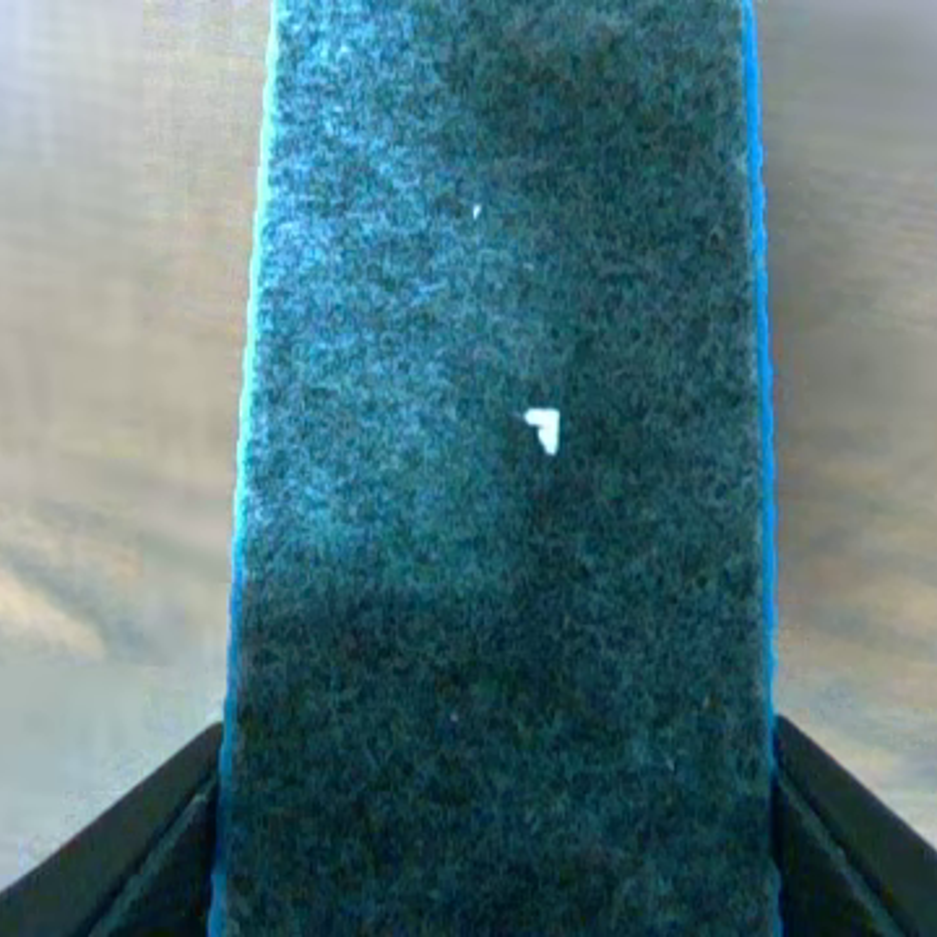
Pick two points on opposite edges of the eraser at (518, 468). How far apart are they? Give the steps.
True span ~ 5.2 cm
Edge pixels: (238, 468), (771, 468)
Span in the image = 771 - 238 = 533 px
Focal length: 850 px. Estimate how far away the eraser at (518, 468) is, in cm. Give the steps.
Depth = focal length * true span / span in the image = 850 * 5.2 / 533 = 8.3 cm
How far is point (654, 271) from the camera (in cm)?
8.5
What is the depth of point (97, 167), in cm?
19.7
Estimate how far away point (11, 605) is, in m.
0.18
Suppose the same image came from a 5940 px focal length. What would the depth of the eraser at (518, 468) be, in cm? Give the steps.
Depth = focal length * true span / span in the image = 5940 * 5.2 / 533 = 58.0 cm
